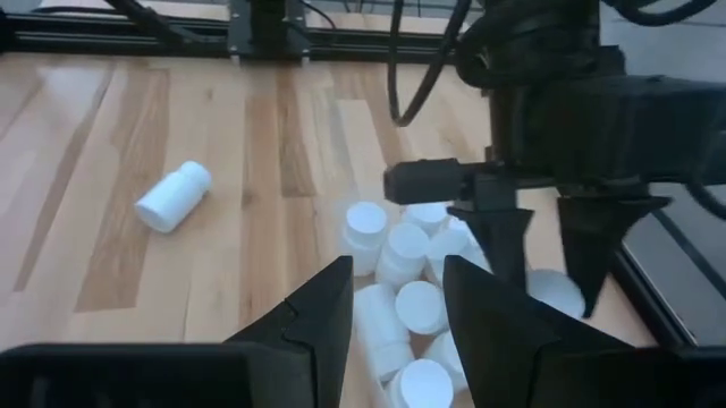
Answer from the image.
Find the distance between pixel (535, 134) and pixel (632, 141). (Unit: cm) 5.0 cm.
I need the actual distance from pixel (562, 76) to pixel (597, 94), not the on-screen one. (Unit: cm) 4.0 cm.
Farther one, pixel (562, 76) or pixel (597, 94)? Pixel (562, 76).
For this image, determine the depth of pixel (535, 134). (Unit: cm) 18.2 cm.
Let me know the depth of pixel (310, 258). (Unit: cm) 37.2 cm.
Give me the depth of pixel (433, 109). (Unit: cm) 56.6 cm.
